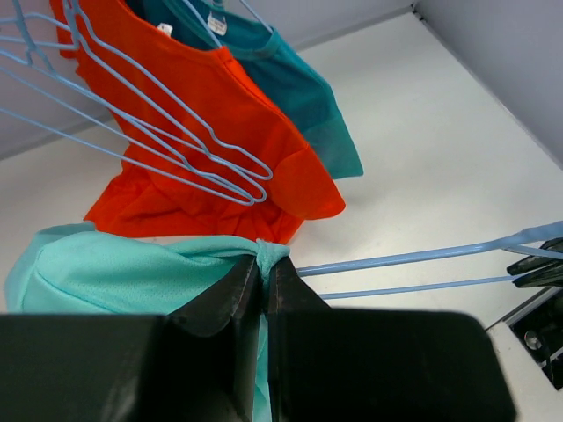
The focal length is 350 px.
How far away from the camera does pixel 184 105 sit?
18.38 inches

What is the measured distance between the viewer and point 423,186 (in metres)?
0.695

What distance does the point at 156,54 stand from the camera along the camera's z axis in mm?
421

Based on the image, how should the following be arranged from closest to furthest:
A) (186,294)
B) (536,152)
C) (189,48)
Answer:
(186,294)
(189,48)
(536,152)

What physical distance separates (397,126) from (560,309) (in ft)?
1.505

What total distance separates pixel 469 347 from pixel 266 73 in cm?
47.6

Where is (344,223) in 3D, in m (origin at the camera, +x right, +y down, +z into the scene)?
(0.126, 0.014, 0.654)

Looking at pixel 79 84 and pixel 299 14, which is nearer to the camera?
pixel 79 84

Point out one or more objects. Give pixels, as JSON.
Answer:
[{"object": "hanger", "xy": [422, 255]}, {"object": "t-shirt", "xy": [106, 273]}]

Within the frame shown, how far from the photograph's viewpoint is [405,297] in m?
0.605

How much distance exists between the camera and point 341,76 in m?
0.800

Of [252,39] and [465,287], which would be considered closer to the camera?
[252,39]

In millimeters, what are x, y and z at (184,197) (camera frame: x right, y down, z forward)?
(-170, -35, 627)

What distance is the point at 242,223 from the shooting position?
2.027 ft

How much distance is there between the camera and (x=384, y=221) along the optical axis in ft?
2.169

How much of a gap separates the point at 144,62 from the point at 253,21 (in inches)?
6.01

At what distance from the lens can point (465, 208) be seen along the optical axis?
26.81 inches

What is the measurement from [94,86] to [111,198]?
197mm
